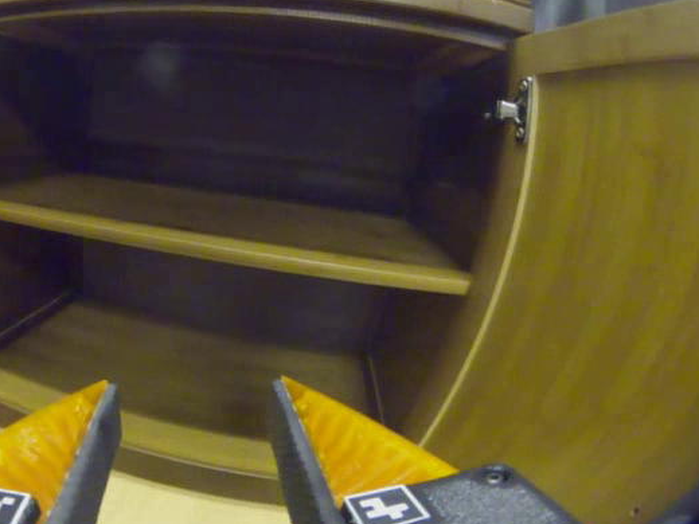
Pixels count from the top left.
Compute the norm of the vector from the spot at <418, 24> to the spot at <315, 328>.
1) 32.5 cm
2) 178.9 cm
3) 57.4 cm
4) 101.4 cm
3) 57.4 cm
Estimate how far from the lens the spot at <98, 333> is.
1) 100.1 cm
2) 59.5 cm
2) 59.5 cm
Which is closer to where the photo was taken from, the spot at <340, 120> or the spot at <418, 24>?
1) the spot at <418, 24>
2) the spot at <340, 120>
1) the spot at <418, 24>
Camera distance of the spot at <186, 137>?
1) 58.9 cm
2) 184.6 cm
3) 104.2 cm
4) 33.2 cm
1) 58.9 cm
How much is the distance from the spot at <340, 120> to the spot at <98, 333>?
1) 198.1 cm
2) 381.4 cm
3) 53.4 cm
4) 102.9 cm
3) 53.4 cm
